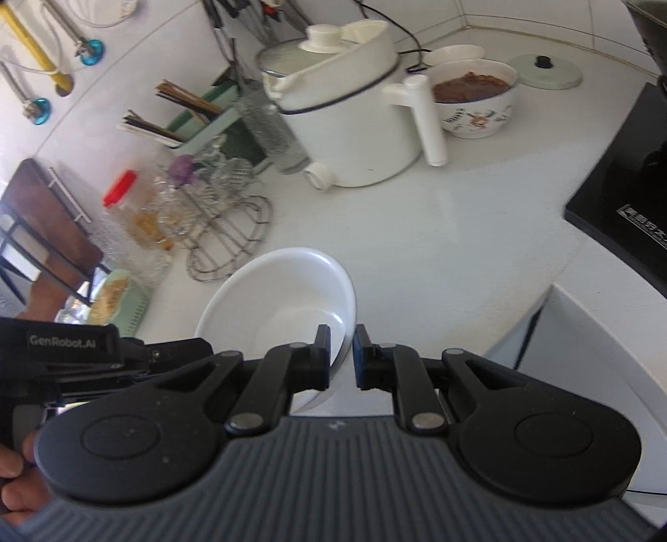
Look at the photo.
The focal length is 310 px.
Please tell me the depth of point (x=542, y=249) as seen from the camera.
23.9 cm

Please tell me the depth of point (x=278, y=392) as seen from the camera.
6.7 cm

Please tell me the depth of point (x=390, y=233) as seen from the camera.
32.7 cm

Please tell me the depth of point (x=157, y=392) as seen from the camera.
5.9 cm

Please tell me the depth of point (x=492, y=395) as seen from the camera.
6.0 cm

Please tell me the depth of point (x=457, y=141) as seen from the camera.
37.0 cm

